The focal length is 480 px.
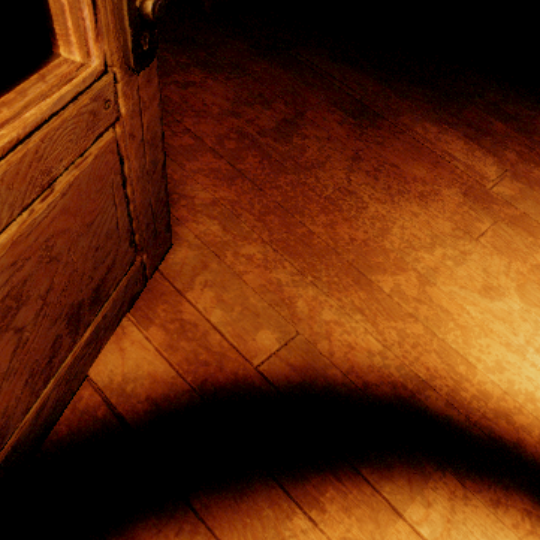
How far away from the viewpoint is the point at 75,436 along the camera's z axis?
1729mm

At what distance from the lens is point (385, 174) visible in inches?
113

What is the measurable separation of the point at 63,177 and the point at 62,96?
22 cm

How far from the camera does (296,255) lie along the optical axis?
2.37 m

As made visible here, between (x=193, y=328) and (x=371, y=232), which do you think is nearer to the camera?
(x=193, y=328)

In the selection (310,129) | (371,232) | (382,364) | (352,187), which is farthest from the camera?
(310,129)

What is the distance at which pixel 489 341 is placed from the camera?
213 centimetres

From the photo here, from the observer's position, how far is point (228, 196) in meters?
2.59

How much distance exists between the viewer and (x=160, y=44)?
353 cm

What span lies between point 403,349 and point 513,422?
21.7 inches

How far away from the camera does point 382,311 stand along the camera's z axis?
86.0 inches

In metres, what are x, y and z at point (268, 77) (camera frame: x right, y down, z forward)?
(0.01, -1.35, 3.44)

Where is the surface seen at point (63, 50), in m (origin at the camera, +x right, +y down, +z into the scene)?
(-0.48, -0.53, 1.26)

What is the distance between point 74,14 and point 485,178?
8.28 feet

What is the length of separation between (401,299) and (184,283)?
1.01 meters

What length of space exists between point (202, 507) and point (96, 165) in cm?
112

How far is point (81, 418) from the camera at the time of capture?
1771 mm

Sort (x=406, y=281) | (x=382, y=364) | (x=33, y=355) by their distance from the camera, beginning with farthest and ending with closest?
(x=406, y=281), (x=382, y=364), (x=33, y=355)

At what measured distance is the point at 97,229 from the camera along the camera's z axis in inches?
63.8

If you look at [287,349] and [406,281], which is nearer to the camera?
[287,349]

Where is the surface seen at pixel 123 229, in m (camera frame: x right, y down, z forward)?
(-0.50, -0.14, 1.79)

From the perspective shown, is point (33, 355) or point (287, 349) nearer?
point (33, 355)

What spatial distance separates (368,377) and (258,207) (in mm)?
1092
